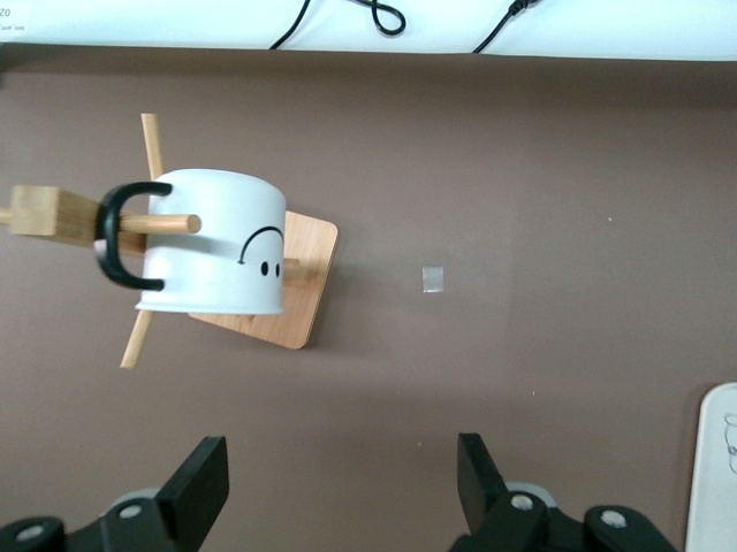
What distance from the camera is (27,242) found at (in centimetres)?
60.3

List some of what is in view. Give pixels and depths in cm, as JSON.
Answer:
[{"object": "cup", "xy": [213, 244], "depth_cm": 26.7}]

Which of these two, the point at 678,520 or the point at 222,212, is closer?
the point at 222,212

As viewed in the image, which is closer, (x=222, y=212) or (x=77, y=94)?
(x=222, y=212)

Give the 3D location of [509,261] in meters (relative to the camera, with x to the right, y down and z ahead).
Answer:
(0.162, -0.023, 0.527)

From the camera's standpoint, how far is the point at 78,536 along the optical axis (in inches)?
4.17

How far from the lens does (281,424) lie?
21.38 inches

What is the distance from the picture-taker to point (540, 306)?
20.43 inches

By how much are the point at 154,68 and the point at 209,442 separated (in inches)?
24.29

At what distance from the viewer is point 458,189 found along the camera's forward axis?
1.773ft

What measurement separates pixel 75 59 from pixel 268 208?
1.784 feet

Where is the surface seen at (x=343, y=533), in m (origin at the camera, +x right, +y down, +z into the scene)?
(-0.034, 0.298, 0.524)

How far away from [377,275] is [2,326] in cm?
51.2

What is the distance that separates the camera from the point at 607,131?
525 millimetres

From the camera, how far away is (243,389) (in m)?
0.552

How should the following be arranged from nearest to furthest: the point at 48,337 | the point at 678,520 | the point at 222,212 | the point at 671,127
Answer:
1. the point at 222,212
2. the point at 678,520
3. the point at 671,127
4. the point at 48,337

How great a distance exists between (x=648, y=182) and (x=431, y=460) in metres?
0.412

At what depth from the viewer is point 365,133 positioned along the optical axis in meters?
0.559
